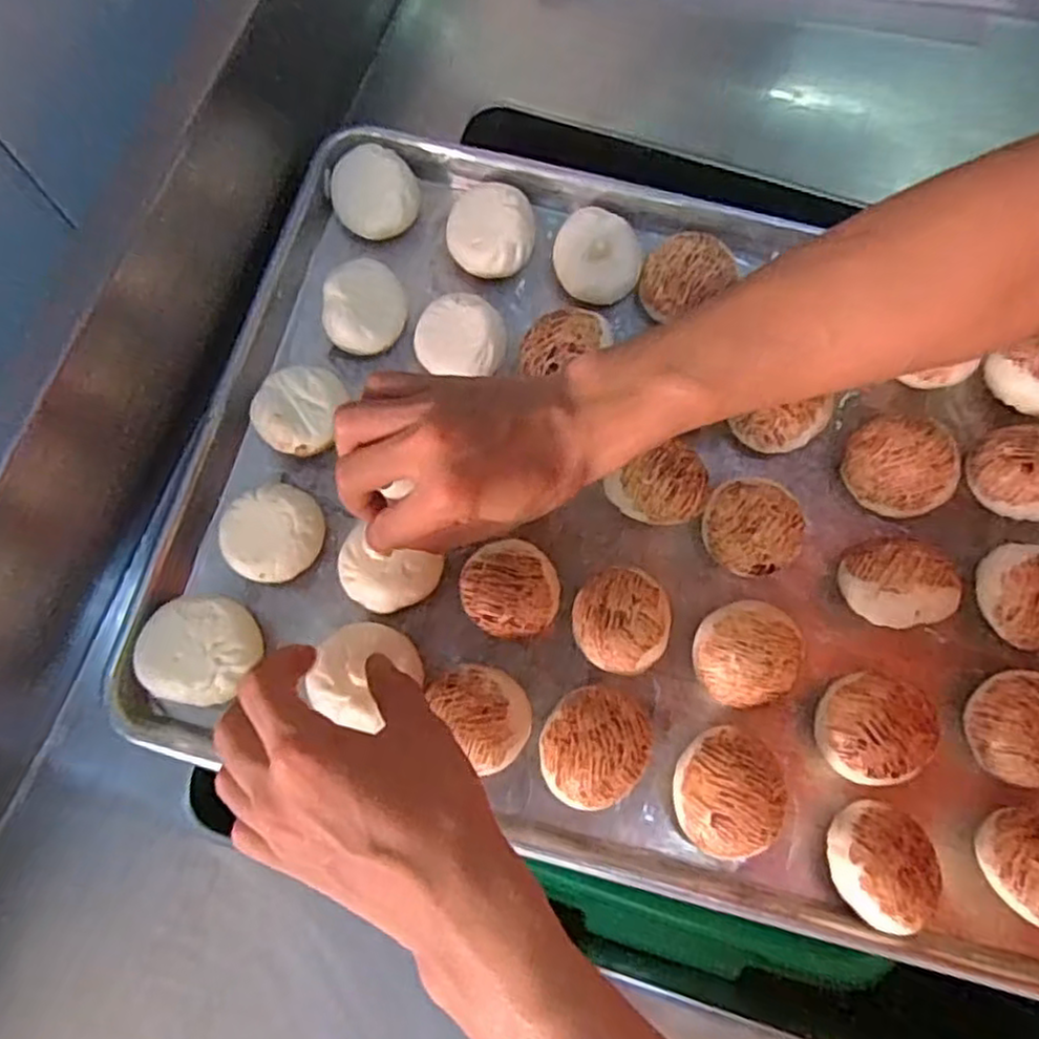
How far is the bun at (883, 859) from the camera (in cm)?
36.9
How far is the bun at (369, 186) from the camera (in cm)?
47.0
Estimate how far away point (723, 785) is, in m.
0.355
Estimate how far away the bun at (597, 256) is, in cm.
45.9
